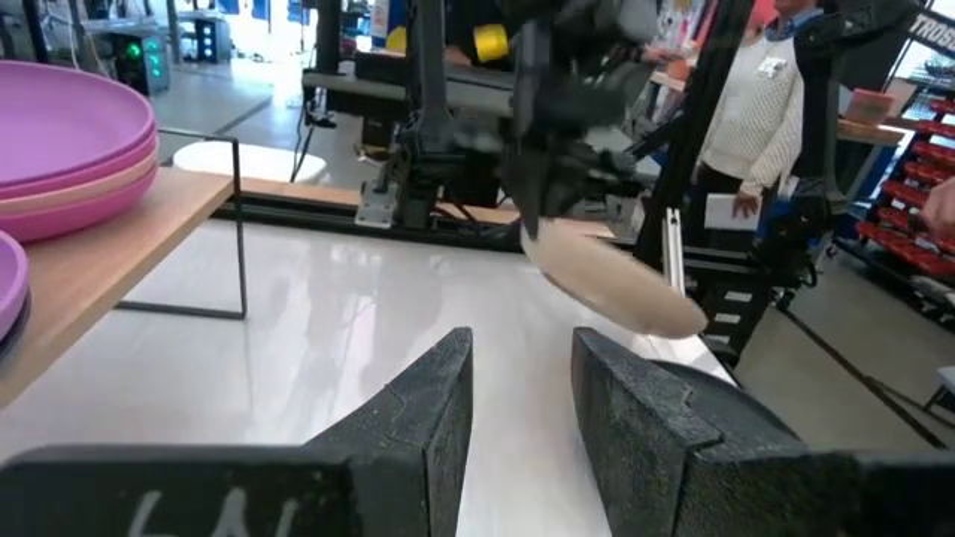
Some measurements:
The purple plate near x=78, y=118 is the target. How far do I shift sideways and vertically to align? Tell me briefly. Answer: About 288 mm left and 43 mm up.
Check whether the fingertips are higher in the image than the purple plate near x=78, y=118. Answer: No.
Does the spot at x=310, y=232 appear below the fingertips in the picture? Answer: No.
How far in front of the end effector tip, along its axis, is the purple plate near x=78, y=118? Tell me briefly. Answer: 247 mm along the approach axis.
